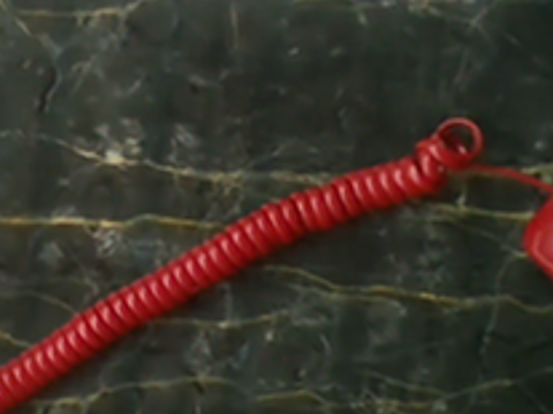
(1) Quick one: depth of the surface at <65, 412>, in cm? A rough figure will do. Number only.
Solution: 44
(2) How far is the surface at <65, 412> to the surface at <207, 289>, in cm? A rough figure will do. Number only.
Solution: 7
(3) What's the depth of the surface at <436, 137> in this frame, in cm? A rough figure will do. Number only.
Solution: 43
